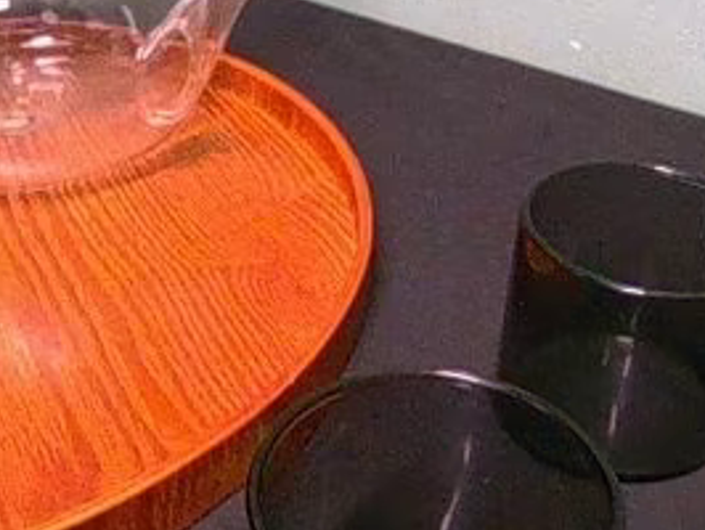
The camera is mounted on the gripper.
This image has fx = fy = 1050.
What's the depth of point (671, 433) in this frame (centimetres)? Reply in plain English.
I'd say 26.1 cm.
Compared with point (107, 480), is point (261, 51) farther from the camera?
Yes
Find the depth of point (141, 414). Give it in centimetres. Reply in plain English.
Maybe 27.9 cm.
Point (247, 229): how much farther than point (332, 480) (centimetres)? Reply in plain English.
The gap is 14.3 cm.
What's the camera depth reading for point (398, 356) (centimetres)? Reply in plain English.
Point (398, 356) sits about 31.2 cm away.
